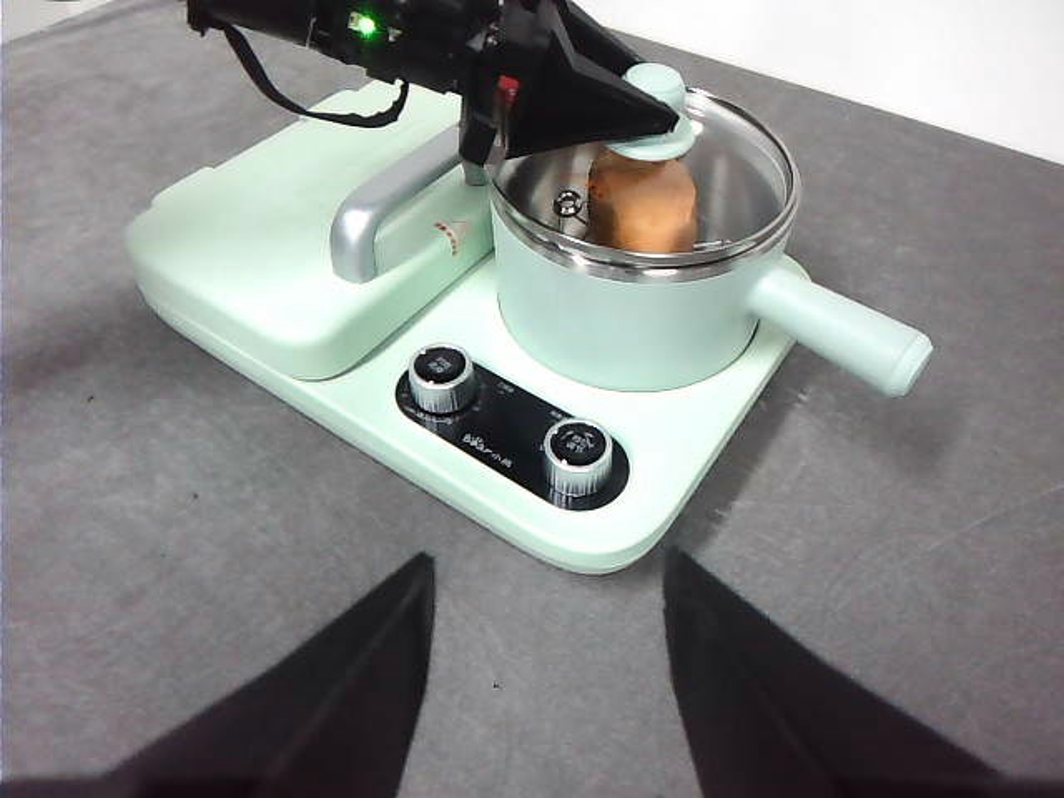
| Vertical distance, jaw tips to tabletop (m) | 0.242 |
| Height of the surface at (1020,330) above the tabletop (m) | 0.000 |
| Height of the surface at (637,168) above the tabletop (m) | 0.148 |
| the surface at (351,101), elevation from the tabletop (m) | 0.084 |
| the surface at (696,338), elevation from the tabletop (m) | 0.089 |
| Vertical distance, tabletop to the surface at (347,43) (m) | 0.208 |
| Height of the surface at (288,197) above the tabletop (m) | 0.086 |
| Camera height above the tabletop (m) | 0.355 |
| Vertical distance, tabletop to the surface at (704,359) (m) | 0.071 |
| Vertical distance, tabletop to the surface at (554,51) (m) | 0.207 |
